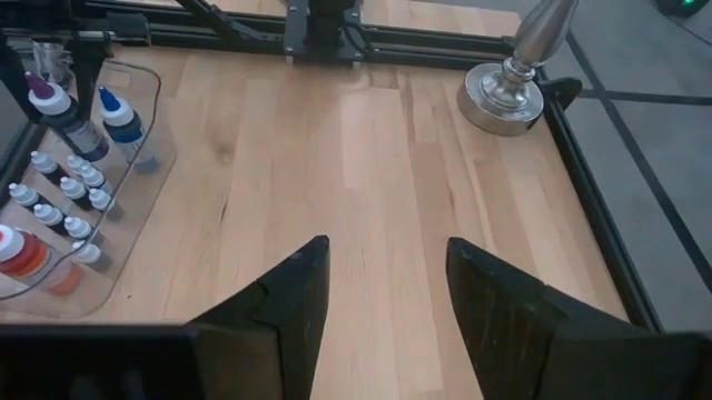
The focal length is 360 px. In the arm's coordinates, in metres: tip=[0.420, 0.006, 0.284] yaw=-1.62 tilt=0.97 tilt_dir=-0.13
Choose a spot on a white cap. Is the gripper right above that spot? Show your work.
White cap: at (23, 193)
Where the gripper would land: (331, 387)
Offset right in the image ≈ -0.319 m
Offset up in the image ≈ 0.160 m
Image right, in the arm's axes = (cos(yaw), sin(yaw)) = (cos(-1.62), sin(-1.62)) = (-0.049, -0.999)
Image up, in the arm's axes = (-sin(yaw), cos(yaw)) = (0.999, -0.049)
Move = offset right · image right + offset up · image up = -0.319 · (-0.049, -0.999) + 0.160 · (0.999, -0.049) = (0.175, 0.311) m
New position = tip + move = (0.420, 0.006) + (0.175, 0.311) = (0.595, 0.317) m
Length of the move = √(0.175² + 0.311²) = 0.357 m
Lined up (within 0.02 m)? 0.357 ≥ 0.02, so no
